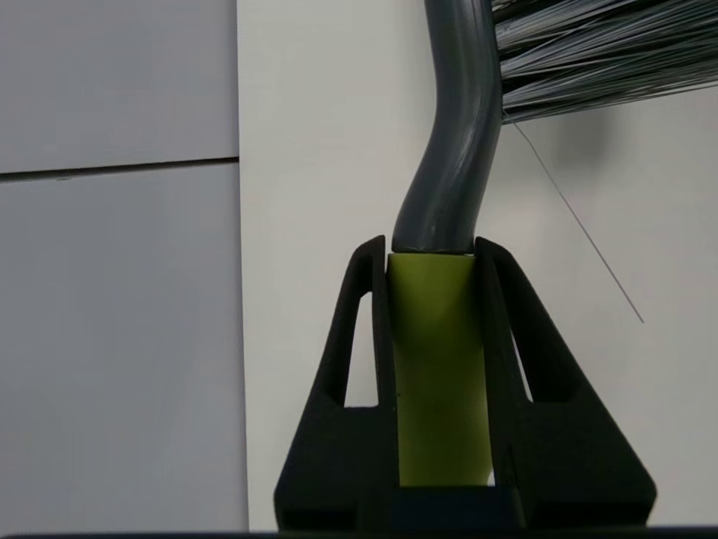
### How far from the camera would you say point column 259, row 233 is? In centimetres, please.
34.1 centimetres.

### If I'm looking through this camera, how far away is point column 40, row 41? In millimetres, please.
I'd estimate 237 millimetres.

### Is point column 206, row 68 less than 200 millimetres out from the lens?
No.

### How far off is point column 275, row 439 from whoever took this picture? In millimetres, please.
Approximately 388 millimetres.

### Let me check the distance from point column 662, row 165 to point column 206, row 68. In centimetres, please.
Approximately 25.7 centimetres.

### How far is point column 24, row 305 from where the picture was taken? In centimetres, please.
Roughly 25.7 centimetres from the viewpoint.

